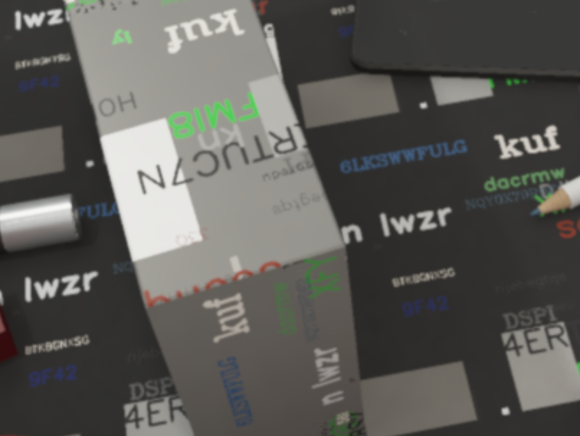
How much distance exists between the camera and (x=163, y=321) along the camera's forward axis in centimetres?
40.1

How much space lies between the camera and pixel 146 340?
56.2 cm

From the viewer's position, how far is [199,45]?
1.457 ft

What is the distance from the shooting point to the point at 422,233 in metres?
0.578

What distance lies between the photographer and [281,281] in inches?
15.83

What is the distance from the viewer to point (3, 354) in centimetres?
56.0
